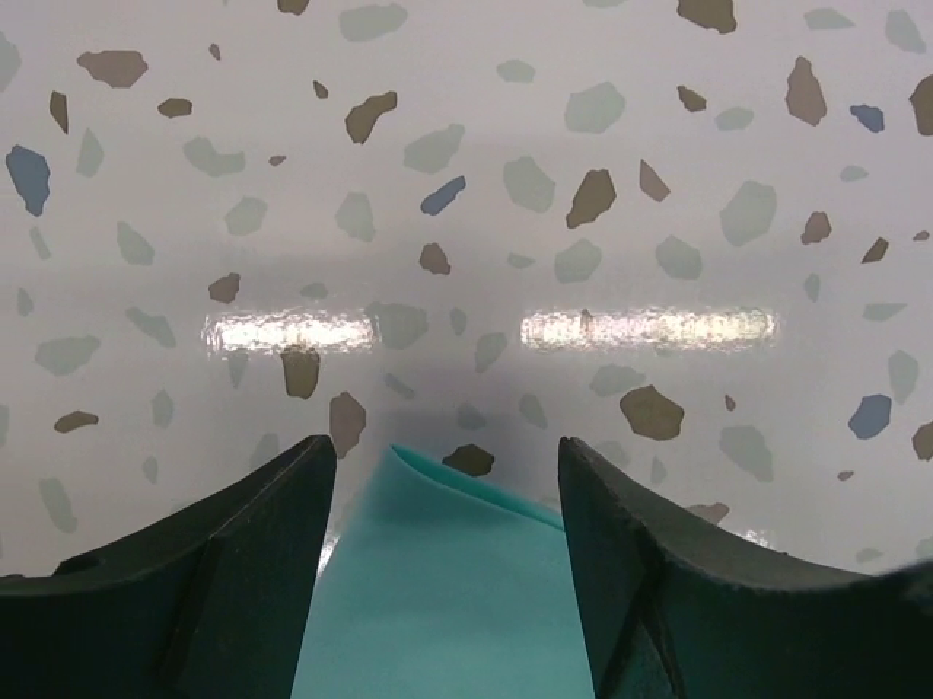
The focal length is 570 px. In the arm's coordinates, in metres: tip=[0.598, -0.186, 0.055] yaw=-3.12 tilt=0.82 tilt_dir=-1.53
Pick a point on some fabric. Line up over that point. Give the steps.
Fabric: at (445, 600)
Spot straight below the gripper: (450, 429)
Error right in the image ≈ -0.001 m
Error up in the image ≈ -0.056 m
Image right, in the arm's axes = (cos(yaw), sin(yaw)) = (cos(-3.12), sin(-3.12)) = (-1.000, -0.022)
Image up, in the arm's axes = (-sin(yaw), cos(yaw)) = (0.022, -1.000)
Move = error right × image right + error up × image up = -0.001 × (-1.000, -0.022) + (-0.056) × (0.022, -1.000) = (0.000, 0.056) m
Goal = tip + move = (0.598, -0.186) + (0.000, 0.056) = (0.598, -0.130) m
Length of the move = √(0.000² + 0.056²) = 0.056 m
Lined up before the move (within 0.02 m)? 0.056 ≥ 0.02, so no
